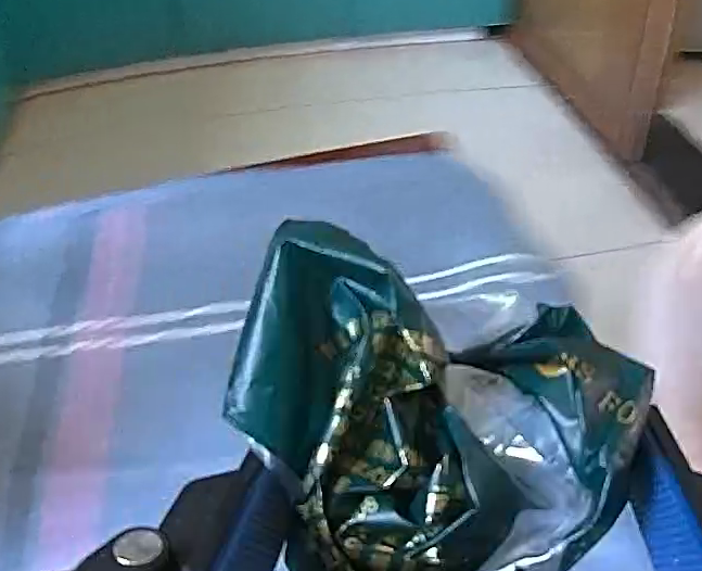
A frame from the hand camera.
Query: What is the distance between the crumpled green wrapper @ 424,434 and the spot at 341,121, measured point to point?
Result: About 1.30 m apart.
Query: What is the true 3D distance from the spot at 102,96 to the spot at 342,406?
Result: I'd say 1.58 m.
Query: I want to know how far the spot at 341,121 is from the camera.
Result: The depth is 1.35 m.
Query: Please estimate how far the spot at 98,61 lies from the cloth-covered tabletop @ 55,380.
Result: Close to 1.39 m.
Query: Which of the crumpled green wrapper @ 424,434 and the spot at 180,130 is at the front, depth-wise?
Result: The crumpled green wrapper @ 424,434 is nearer the lens.
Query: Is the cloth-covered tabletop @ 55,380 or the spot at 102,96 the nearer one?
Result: Should be the cloth-covered tabletop @ 55,380.
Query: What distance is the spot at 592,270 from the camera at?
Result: Its depth is about 1.00 m.
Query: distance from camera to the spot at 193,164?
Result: I'd estimate 1.25 m.
